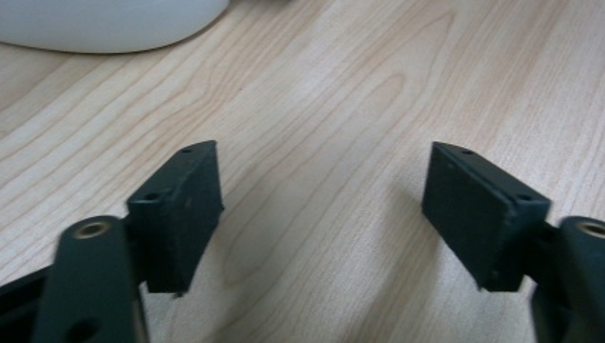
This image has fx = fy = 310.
Prompt: Which one is farther, camera-wise: point (377, 17) or point (481, 146)?
Response: point (377, 17)

Prompt: In terms of distance from the camera, does point (333, 283) exceed point (504, 19)? Yes or no?
Response: no

Prompt: Find the depth of point (514, 47). No need to be exact. Spell it out.
Response: five inches

Prompt: Camera-to-point (480, 110) range? No need to be exact. Spell it out.
Response: five inches

Prompt: Using depth, how far is point (481, 146) from point (377, 17)? No need to be exact. Spell it out.
Response: three inches

Prompt: camera to point (284, 127) distance pls
No need to be exact. Spell it out.
Response: five inches

